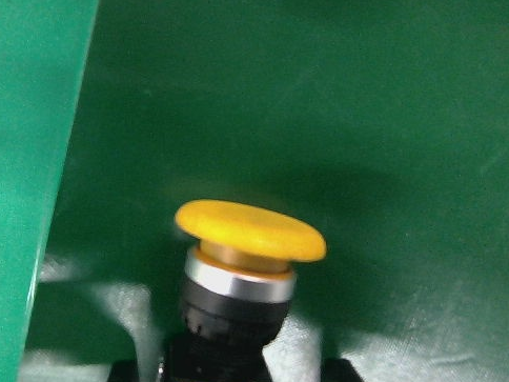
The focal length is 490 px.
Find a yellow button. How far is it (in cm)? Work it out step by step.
Location: (258, 232)
Edges: (177, 212), (325, 249)
Apparent size = √((325 − 177)² + (249 − 212)²) = 153 px
True size ≈ 4.0 cm
Distance from the camera = focal length × true size / apparent size = 490 × 4.0 / 153 = 12.8 cm
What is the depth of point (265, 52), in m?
0.132
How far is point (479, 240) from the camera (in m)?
0.138
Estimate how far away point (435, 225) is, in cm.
13.8
